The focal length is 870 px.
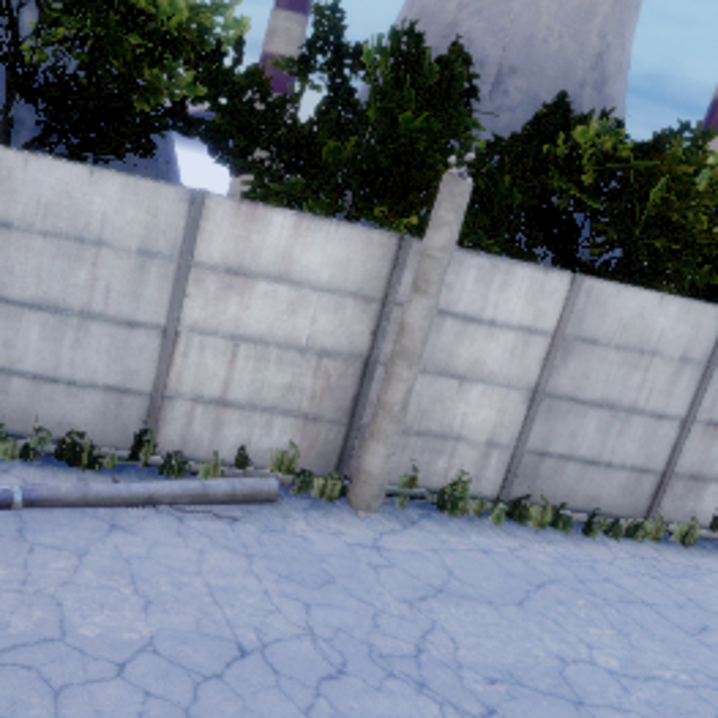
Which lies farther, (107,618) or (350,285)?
(350,285)

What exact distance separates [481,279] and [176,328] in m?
4.55

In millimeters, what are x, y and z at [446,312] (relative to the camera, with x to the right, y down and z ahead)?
(1177, -604, 13268)

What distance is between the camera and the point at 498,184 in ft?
54.5

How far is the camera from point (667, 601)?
1220 cm

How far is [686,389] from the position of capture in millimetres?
15226

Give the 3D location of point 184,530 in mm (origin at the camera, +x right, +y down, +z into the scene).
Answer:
(-2090, 2062, 10003)

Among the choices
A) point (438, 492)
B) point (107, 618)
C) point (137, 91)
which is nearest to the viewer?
point (107, 618)

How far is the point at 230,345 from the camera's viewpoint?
40.0 feet

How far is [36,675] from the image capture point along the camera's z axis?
648cm

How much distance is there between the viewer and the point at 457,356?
533 inches

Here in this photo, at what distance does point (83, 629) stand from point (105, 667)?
0.59 metres

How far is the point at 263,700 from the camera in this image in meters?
7.12

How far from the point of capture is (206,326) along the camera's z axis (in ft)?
39.3

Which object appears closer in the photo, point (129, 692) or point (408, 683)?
point (129, 692)

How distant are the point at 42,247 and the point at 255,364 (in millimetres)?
3339

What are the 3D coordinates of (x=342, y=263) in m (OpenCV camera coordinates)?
(-0.31, -1.27, 12.49)

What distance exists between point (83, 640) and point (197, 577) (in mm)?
1917

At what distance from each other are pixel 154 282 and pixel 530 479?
6936 mm

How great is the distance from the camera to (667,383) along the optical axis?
49.4ft

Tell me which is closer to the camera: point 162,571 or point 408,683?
point 408,683

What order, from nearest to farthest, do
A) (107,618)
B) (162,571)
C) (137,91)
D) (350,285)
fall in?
(107,618), (162,571), (350,285), (137,91)

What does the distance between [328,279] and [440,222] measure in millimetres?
1757
